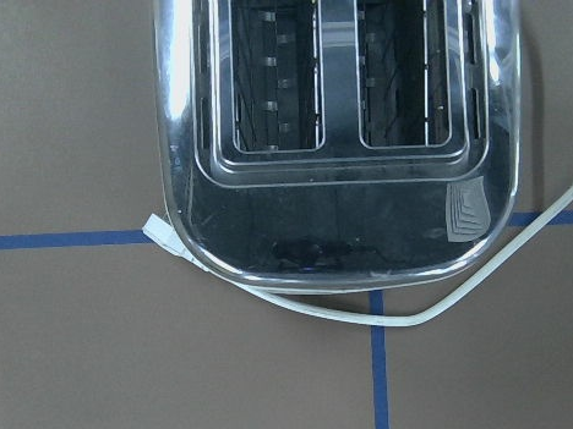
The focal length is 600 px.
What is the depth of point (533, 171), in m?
0.434
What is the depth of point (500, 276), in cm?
43.1
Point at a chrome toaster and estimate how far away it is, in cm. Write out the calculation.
Position in the image: (337, 133)
Endpoints: (162, 161), (520, 161)
Size in pixels = 520 - 162 = 358 px
Physical size ≈ 14.5 cm
Distance from the camera = focal length · physical size / size in pixels = 600 · 14.5 / 358 = 24.3 cm
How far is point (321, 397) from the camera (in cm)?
42.4
